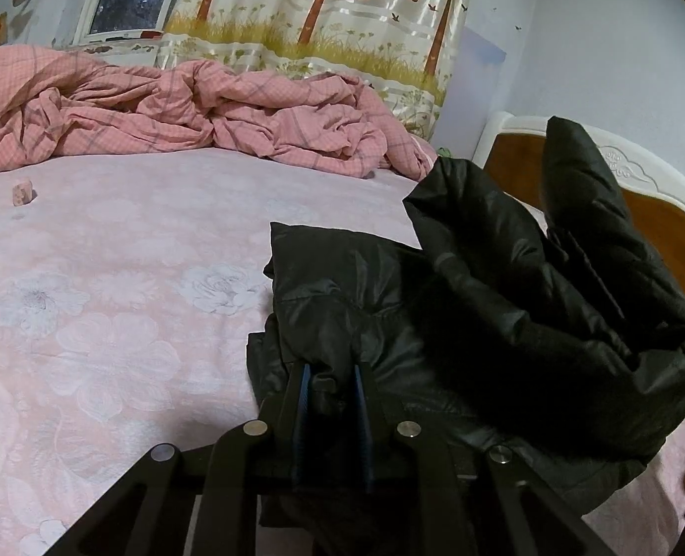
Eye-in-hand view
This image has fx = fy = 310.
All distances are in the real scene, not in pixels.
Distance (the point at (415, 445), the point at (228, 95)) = 74 centimeters
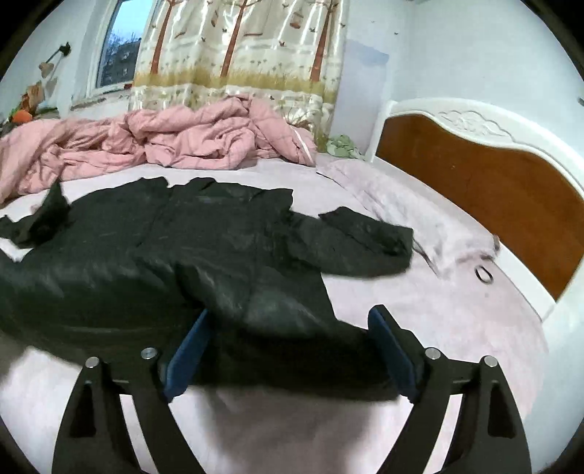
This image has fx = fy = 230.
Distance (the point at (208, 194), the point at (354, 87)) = 122 centimeters
